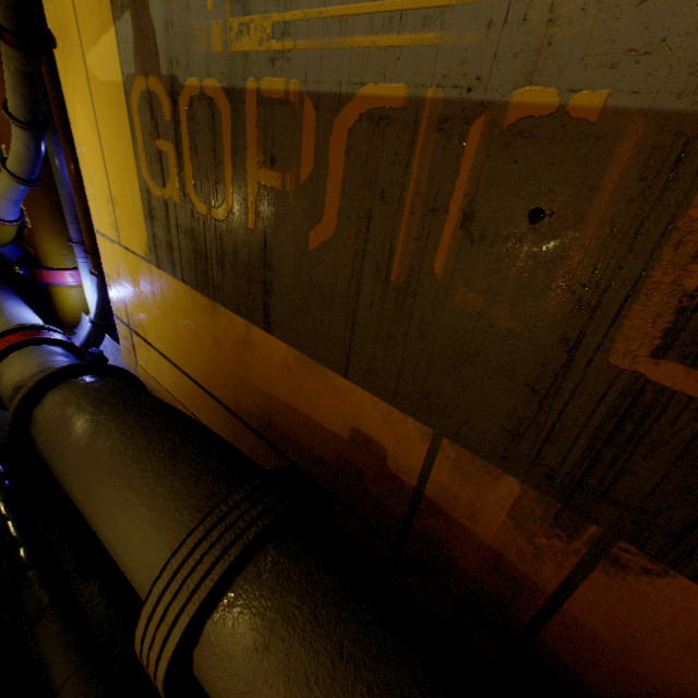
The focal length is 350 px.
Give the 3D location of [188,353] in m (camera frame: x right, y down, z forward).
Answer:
(-1.58, 0.05, 3.43)

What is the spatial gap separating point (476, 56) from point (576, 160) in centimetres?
50

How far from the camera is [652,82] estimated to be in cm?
95

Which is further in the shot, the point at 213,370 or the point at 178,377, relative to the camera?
the point at 178,377

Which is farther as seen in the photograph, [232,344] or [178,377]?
[178,377]

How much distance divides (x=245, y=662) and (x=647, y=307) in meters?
1.76

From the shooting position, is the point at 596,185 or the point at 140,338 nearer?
the point at 596,185

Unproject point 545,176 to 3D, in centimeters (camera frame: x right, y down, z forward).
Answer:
(66, -58, 116)

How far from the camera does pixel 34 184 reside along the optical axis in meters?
3.87

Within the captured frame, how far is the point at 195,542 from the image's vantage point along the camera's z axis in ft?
4.28

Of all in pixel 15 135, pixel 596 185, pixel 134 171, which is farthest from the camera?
pixel 15 135

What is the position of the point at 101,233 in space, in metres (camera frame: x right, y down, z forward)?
(-2.74, -1.27, 3.87)

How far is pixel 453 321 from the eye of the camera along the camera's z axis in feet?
5.05

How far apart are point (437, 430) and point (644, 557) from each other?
90 centimetres

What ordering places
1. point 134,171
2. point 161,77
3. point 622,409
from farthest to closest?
point 134,171
point 161,77
point 622,409

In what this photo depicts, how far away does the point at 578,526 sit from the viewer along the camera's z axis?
1477 mm

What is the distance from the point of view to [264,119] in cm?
186

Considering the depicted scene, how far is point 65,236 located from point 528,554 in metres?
6.35

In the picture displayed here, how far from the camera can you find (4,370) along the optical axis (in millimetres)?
3576

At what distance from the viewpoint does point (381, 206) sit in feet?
5.20

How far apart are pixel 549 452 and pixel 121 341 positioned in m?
5.05

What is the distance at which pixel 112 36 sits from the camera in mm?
2506

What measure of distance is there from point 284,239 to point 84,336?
4399mm
